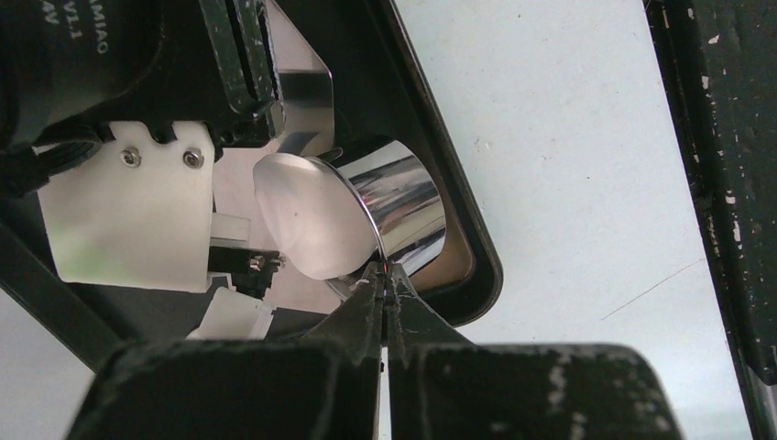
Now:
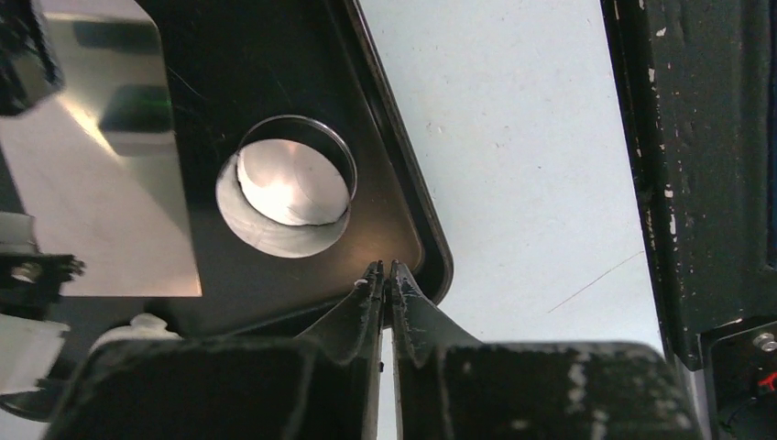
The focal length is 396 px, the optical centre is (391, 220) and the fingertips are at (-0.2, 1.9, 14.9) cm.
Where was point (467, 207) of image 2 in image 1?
[516, 217]
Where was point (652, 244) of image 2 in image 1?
[716, 251]
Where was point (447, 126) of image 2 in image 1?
[495, 141]
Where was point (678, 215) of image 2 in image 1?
[743, 222]
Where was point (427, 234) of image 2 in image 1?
[477, 244]
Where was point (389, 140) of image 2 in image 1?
[439, 156]
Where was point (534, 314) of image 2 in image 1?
[587, 321]
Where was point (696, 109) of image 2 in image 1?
[758, 113]
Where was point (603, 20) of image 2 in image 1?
[650, 32]
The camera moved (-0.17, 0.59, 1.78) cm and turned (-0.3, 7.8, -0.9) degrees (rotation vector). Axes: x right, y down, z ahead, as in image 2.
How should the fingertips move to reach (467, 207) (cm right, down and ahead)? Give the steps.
Match in image 1: (516, 217)
Lens distortion: small
Corrected for the turn = (516, 217) rotated by (0.3, -7.8, 0.9) degrees = (459, 217)
Parallax in y = 217 - 207 = 10 px
Pixels from centre = 217 - 220 = -3 px
Depth = (focal length * move down - pixels from centre * move ahead) / parallax = (396 * 0.59 - (-3) * 1.78) / 10 = (233.64 - (-5.34)) / 10 = 238.98 / 10 = 23.9 cm
Right of the camera = (x - centre x) * depth / focal length = (467 - 391) * 23.9 / 396 = 4.6 cm
Down from the camera = (y - centre y) * depth / focal length = (207 - 220) * 23.9 / 396 = -0.8 cm
Offset = (right, down, depth) - fingertips = (4.6, -0.8, 23.9) - (-0.2, 1.9, 14.9) = (4.8, -2.7, 9.0) cm
Between the fingers? no
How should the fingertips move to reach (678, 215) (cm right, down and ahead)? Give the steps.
Match in image 1: (743, 222)
Lens distortion: small
Corrected for the turn = (743, 222) rotated by (0.3, -7.8, 0.9) degrees = (656, 224)
Parallax in x = 656 - 678 = -22 px
Pixels from centre = 656 - 391 = 265 px
Depth = (focal length * move right - pixels from centre * move ahead) / parallax = (396 * (-0.17) - 265 * 1.78) / (-22) = (-67.32 - 471.7) / (-22) = -539.02 / (-22) = 24.5 cm
Right of the camera ~ 18.0 cm
Down from the camera ~ -0.3 cm
Offset = (right, down, depth) - fingertips = (18.0, -0.3, 24.5) - (-0.2, 1.9, 14.9) = (18.2, -2.2, 9.6) cm
Between the fingers? no
